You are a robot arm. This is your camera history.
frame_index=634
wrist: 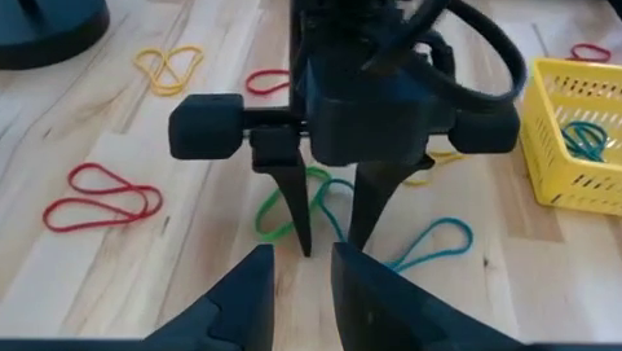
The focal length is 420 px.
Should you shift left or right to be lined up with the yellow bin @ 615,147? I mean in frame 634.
right
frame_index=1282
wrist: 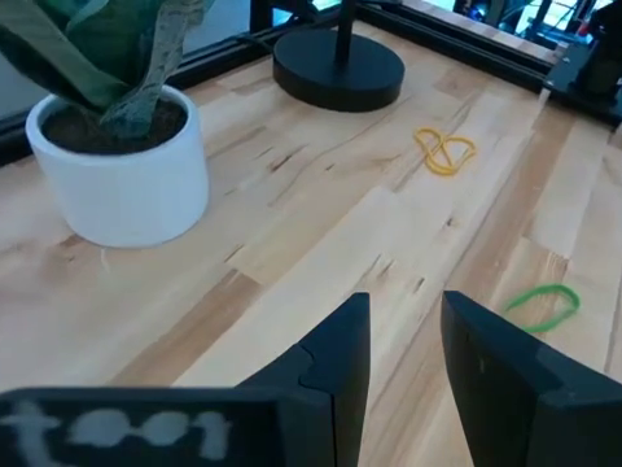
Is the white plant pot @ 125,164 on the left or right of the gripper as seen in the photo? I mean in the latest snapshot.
left
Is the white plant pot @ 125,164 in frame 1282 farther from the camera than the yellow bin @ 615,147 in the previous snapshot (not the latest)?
No.
